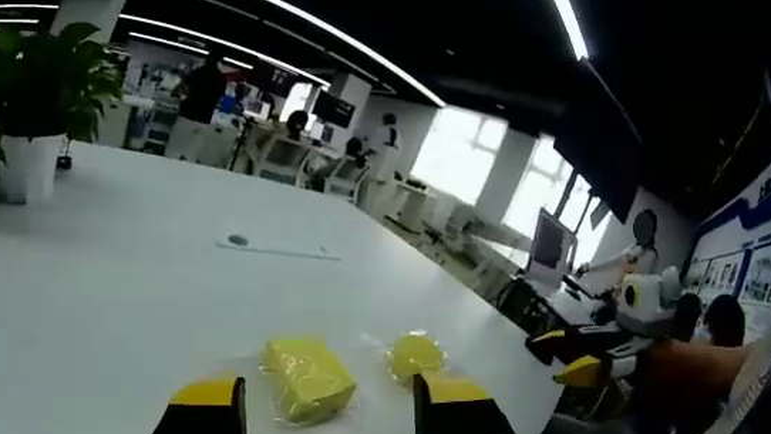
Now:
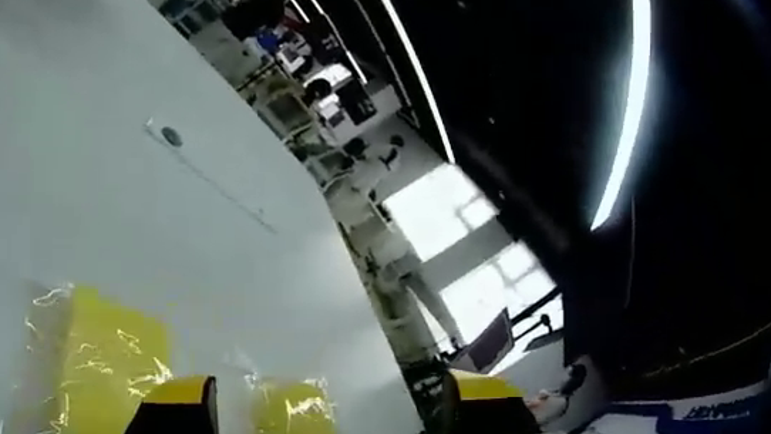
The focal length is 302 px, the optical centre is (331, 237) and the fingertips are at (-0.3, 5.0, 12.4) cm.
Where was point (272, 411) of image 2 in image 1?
[398, 363]
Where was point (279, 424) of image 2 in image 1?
[406, 369]
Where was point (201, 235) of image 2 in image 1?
[300, 287]
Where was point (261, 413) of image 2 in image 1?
[391, 367]
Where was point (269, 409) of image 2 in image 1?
[395, 362]
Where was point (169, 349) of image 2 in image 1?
[327, 343]
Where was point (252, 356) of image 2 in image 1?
[373, 334]
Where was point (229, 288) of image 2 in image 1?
[336, 306]
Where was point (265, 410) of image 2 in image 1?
[393, 364]
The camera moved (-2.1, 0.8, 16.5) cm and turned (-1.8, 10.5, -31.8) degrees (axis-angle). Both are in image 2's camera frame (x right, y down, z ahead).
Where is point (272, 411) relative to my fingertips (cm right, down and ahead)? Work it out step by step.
Match in image 1: (398, 363)
Lens distortion: too large to triangulate
Depth by eye ≈ 22.4 cm
Right of the camera ≈ -5.0 cm
Down from the camera ≈ 14.9 cm
From the fingertips = (right, down, depth) - fingertips = (-5.0, 14.9, 22.4) - (-0.3, 5.0, 12.4) = (-4.7, 9.9, 10.0) cm
Between the fingers? no
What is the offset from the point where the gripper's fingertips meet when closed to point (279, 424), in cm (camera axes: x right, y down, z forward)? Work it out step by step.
Match in image 1: (406, 369)
Lens distortion: too large to triangulate
Depth by eye ≈ 21.7 cm
Right of the camera ≈ -4.4 cm
Down from the camera ≈ 15.8 cm
From the fingertips = (right, down, depth) - fingertips = (-4.4, 15.8, 21.7) - (-0.3, 5.0, 12.4) = (-4.1, 10.8, 9.3) cm
Between the fingers? no
